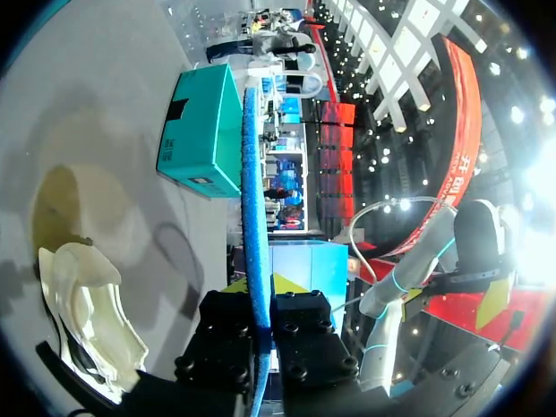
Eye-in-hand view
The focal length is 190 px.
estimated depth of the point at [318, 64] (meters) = 5.07
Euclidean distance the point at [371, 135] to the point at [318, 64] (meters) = 3.23
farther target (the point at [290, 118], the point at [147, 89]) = point at [290, 118]
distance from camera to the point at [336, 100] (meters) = 6.55
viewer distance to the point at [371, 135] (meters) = 6.12
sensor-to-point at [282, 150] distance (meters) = 6.93
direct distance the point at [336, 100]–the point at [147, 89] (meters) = 7.97
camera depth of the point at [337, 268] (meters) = 2.25
